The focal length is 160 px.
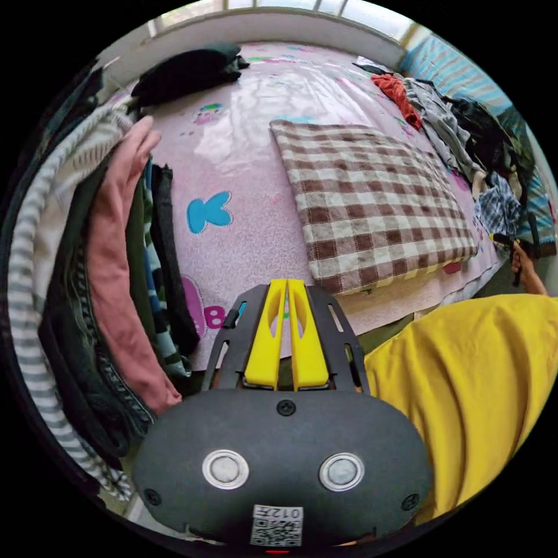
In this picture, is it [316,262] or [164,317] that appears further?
[316,262]

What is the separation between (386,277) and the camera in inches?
10.87

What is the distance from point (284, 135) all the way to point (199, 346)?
0.507 metres

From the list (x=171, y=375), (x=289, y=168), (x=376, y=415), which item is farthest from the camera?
(x=289, y=168)

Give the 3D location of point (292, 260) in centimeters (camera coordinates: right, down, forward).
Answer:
(2.6, -3.6, 31.0)

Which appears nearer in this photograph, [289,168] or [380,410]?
[380,410]

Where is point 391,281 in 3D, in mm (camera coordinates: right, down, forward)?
(228, 4, 286)

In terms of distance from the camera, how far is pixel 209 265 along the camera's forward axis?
299 millimetres

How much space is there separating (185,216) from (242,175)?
152 millimetres

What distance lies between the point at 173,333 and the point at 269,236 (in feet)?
0.801

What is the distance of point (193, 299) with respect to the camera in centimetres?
29.4

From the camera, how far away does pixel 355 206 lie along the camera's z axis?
0.959 feet

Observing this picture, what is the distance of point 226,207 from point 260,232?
90 mm

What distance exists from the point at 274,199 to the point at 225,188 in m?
0.112

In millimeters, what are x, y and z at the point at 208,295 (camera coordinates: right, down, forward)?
(-135, 31, 294)

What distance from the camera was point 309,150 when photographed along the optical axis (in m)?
0.309

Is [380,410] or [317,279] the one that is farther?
[317,279]

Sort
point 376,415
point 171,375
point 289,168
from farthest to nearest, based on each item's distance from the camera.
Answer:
point 289,168, point 171,375, point 376,415

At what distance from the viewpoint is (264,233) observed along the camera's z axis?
31.4 centimetres

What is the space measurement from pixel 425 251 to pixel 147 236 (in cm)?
53.5

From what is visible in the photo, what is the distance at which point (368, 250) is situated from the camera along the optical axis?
0.918 feet

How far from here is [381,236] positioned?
28.3cm

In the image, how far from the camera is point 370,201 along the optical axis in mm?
296
